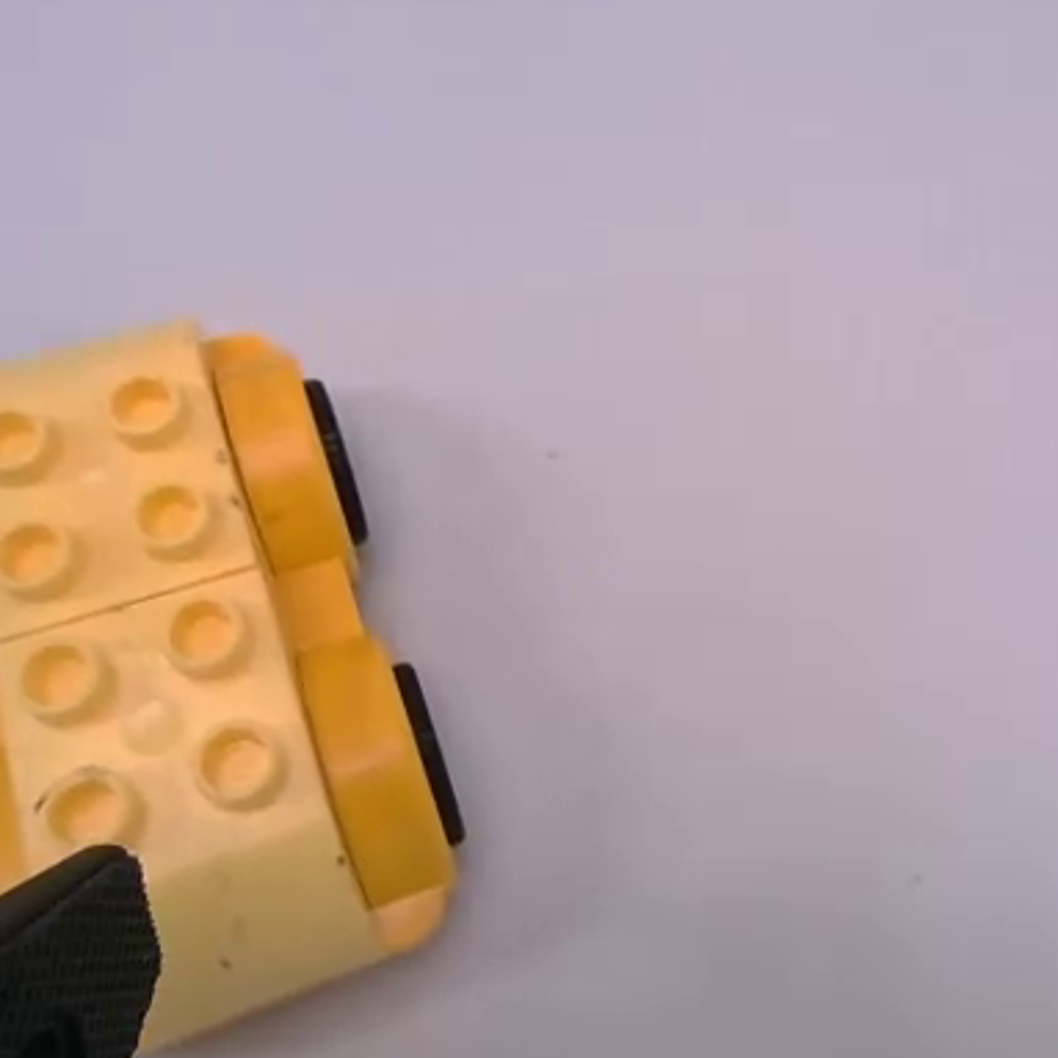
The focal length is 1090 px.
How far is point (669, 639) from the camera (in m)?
0.179
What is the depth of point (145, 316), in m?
0.190
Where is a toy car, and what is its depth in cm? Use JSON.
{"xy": [120, 531], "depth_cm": 13.3}
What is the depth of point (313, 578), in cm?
15.3
